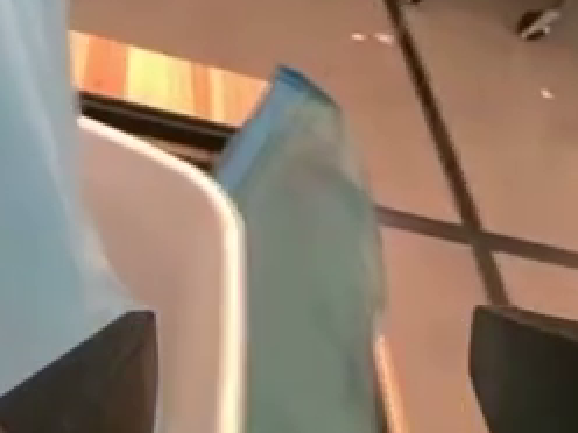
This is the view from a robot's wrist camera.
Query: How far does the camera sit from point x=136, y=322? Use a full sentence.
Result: Looking through the camera, point x=136, y=322 is about 3.9 in away.
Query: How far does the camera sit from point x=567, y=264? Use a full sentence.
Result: Looking through the camera, point x=567, y=264 is about 87.7 in away.
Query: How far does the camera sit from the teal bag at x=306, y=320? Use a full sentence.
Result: Looking through the camera, the teal bag at x=306, y=320 is about 22.6 in away.
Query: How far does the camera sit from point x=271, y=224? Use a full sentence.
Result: Looking through the camera, point x=271, y=224 is about 24.2 in away.
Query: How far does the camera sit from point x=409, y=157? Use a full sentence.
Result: Looking through the camera, point x=409, y=157 is about 89.5 in away.
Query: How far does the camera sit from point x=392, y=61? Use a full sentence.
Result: Looking through the camera, point x=392, y=61 is about 103.1 in away.
